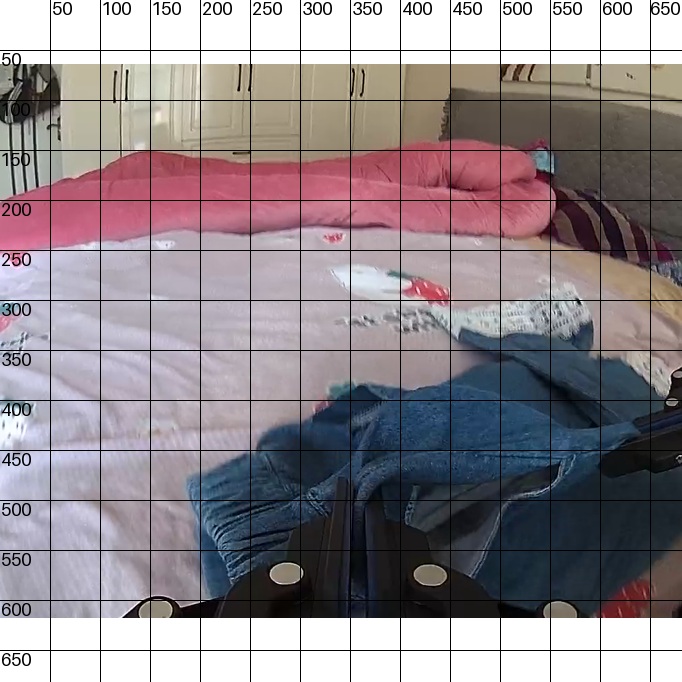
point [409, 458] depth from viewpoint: 4.9 inches
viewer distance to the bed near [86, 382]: 12.5 inches
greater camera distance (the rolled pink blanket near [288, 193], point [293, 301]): the rolled pink blanket near [288, 193]
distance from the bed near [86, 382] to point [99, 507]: 6.1 inches
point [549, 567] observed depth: 7.1 inches
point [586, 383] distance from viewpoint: 12.2 inches
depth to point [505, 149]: 46.0 inches
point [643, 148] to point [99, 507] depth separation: 36.7 inches
